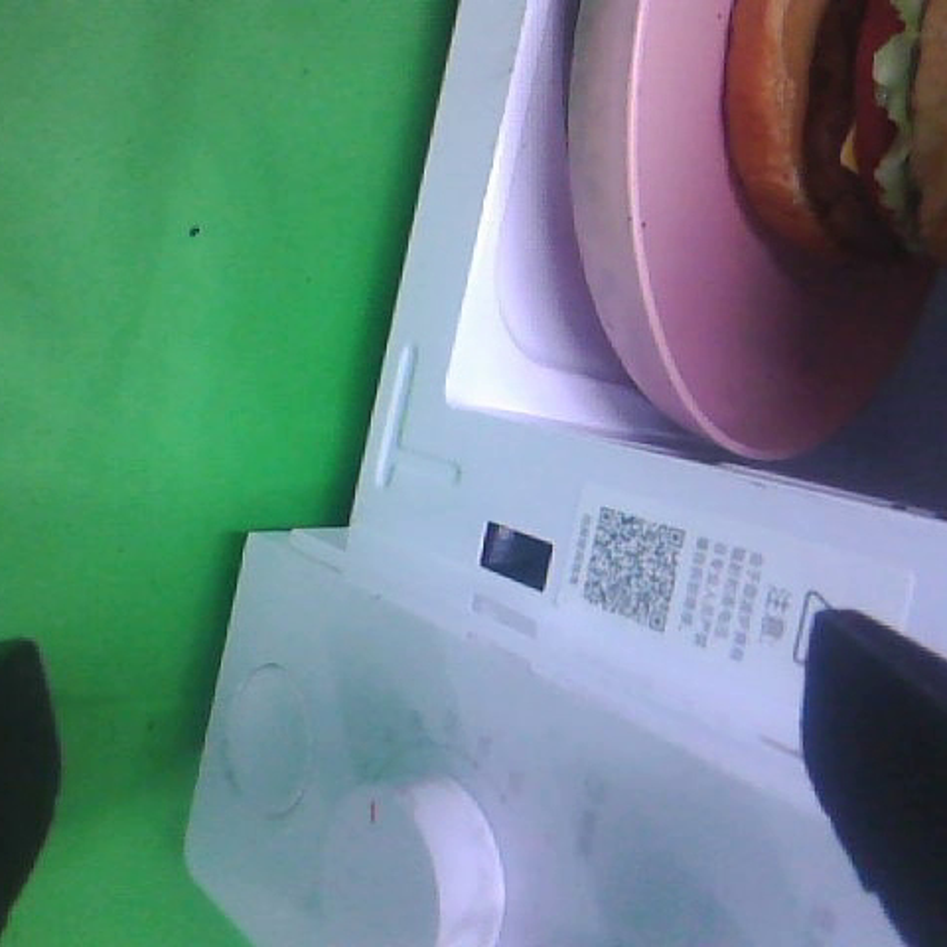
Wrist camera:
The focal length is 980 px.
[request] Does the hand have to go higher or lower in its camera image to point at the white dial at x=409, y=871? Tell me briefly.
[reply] Down, in the image.
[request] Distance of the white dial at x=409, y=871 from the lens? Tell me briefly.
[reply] 181 mm, roughly.
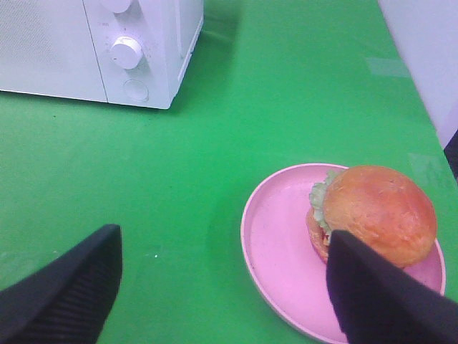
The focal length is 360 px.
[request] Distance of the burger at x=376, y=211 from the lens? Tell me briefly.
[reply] 314 mm, roughly.
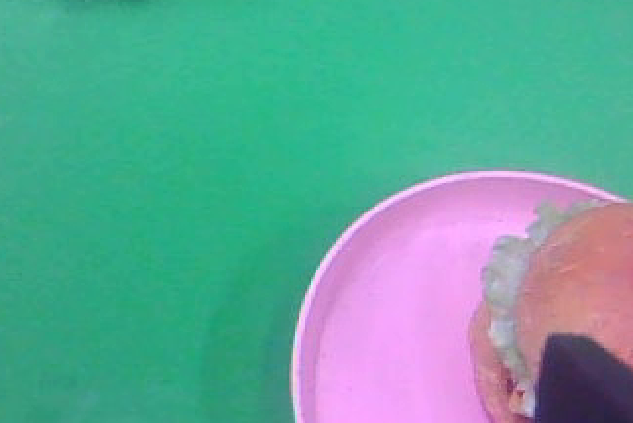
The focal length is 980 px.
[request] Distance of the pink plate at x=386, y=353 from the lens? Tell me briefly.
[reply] 409 mm, roughly.
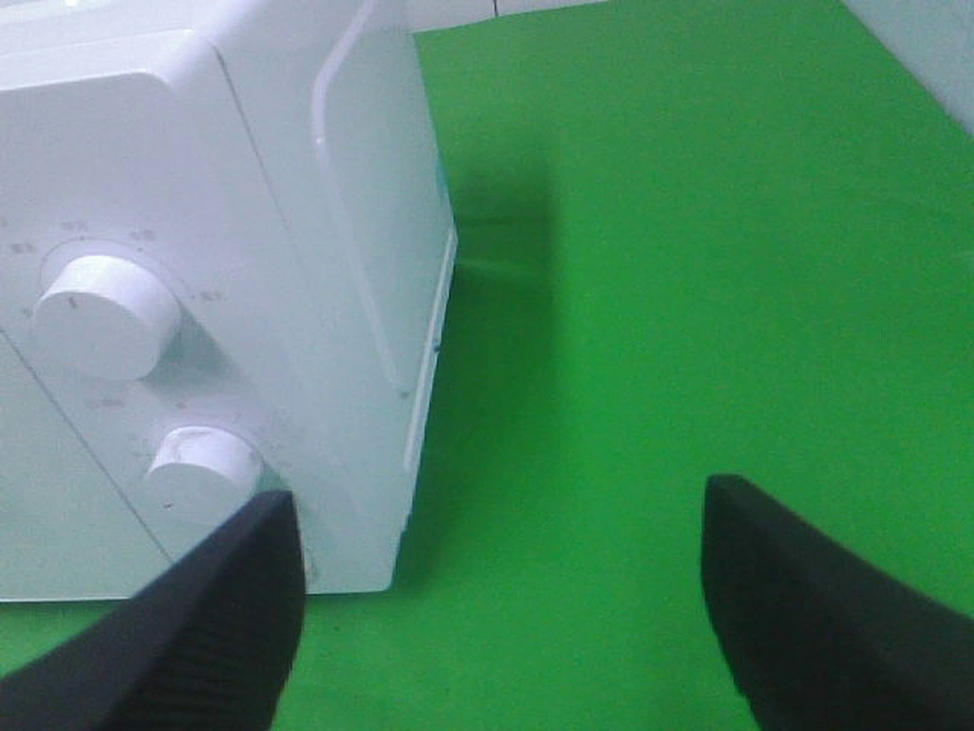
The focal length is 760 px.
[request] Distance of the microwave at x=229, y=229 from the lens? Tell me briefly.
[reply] 213 mm, roughly.
